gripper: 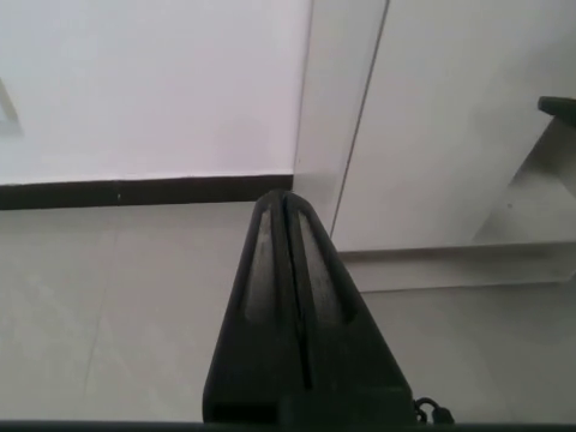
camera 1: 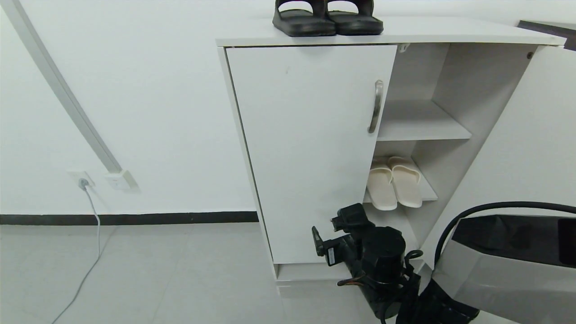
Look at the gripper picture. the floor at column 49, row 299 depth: 568 millimeters.
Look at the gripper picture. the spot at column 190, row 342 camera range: 553 millimeters.
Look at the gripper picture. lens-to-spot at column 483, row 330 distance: 628 millimeters.
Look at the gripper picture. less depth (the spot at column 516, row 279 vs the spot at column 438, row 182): The spot at column 438, row 182.
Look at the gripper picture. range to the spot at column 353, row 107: 387 millimeters.
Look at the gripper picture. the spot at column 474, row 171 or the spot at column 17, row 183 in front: The spot at column 474, row 171.
